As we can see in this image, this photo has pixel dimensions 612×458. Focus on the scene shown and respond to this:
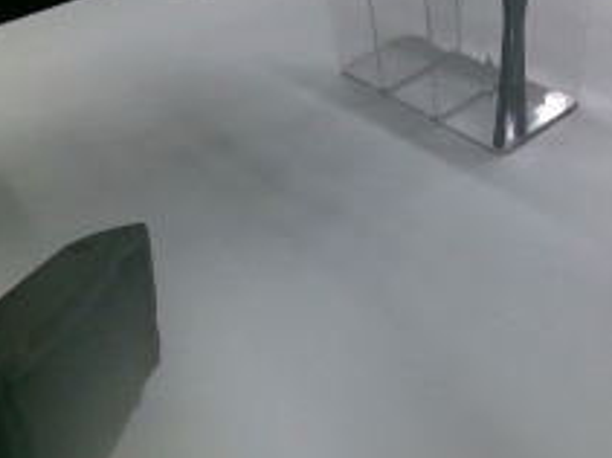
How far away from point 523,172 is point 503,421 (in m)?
0.12

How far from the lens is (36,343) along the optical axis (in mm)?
68

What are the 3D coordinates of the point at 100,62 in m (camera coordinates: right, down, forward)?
(-0.136, -0.111, 0.431)

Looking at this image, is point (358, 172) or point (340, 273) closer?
point (340, 273)

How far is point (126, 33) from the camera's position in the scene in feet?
1.51

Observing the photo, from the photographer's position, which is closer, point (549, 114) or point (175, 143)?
point (549, 114)

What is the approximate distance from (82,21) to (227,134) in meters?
0.23

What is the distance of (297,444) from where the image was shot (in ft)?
0.64

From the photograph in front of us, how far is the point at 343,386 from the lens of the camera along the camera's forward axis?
0.678 ft

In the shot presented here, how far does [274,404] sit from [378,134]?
0.495ft

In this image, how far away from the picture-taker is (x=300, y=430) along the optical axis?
19.8 cm

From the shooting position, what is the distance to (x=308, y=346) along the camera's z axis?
0.22m

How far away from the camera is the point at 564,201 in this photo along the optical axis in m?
0.25

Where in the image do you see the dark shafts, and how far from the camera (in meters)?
(511, 10), 0.232 meters

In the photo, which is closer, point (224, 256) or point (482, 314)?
point (482, 314)

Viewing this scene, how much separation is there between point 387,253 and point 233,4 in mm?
290

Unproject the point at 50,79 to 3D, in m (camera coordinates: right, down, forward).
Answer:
(-0.165, -0.098, 0.425)

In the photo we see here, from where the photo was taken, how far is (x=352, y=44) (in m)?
0.33
